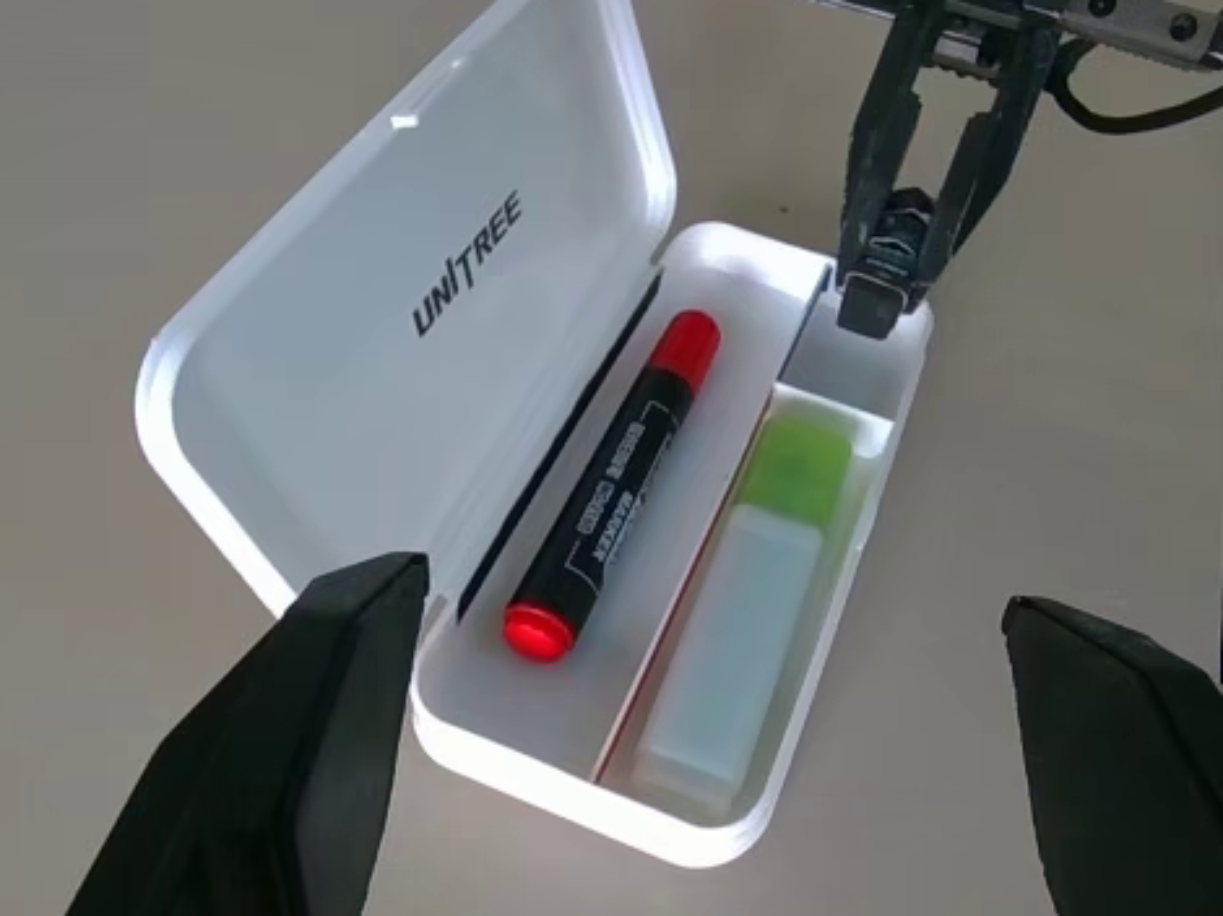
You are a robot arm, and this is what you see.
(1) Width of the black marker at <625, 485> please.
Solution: I'd put it at 0.016 metres.
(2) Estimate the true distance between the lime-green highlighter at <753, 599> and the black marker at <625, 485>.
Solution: About 0.044 metres, straight-line.
